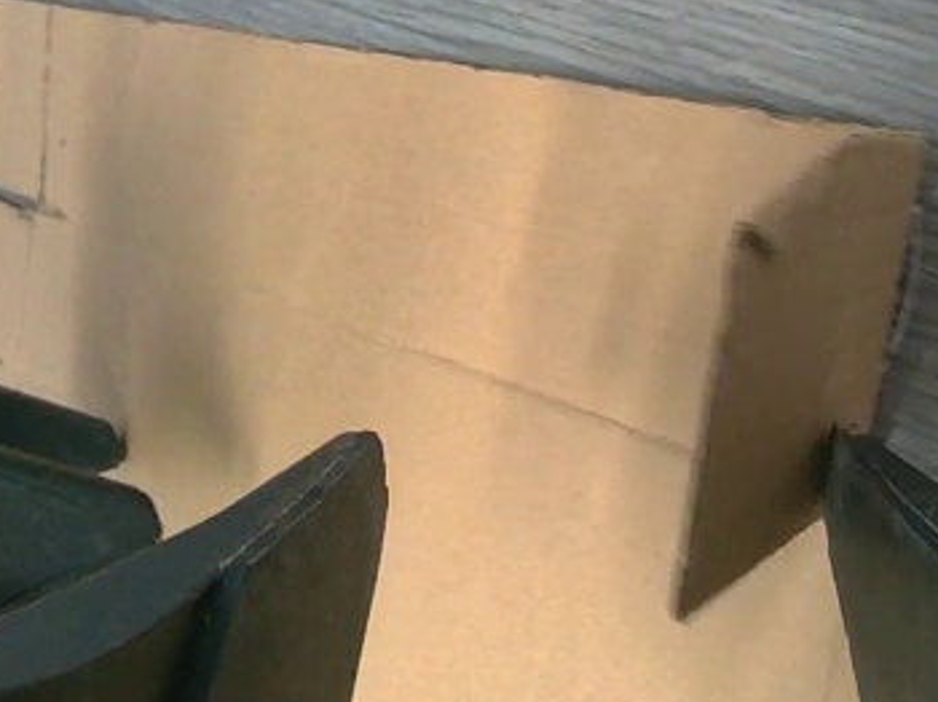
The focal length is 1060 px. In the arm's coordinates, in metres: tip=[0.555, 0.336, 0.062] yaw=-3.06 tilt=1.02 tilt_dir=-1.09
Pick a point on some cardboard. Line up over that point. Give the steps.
Cardboard: pixel (277, 245)
Spot straight below the gripper: (718, 432)
Offset right in the picture ≈ -0.113 m
Offset up in the picture ≈ 0.039 m
Picture right, in the arm's axes = (cos(yaw), sin(yaw)) = (cos(-3.06), sin(-3.06)) = (-0.997, -0.082)
Picture up, in the arm's axes = (-sin(yaw), cos(yaw)) = (0.082, -0.997)
Move = offset right × picture right + offset up × picture up = -0.113 × (-0.997, -0.082) + 0.039 × (0.082, -0.997) = (0.116, -0.030) m
New position = tip + move = (0.555, 0.336) + (0.116, -0.030) = (0.671, 0.306) m
Length of the move = √(0.116² + (-0.030)²) = 0.120 m
Already lined up (within 0.02 m)? 0.120 ≥ 0.02, so no
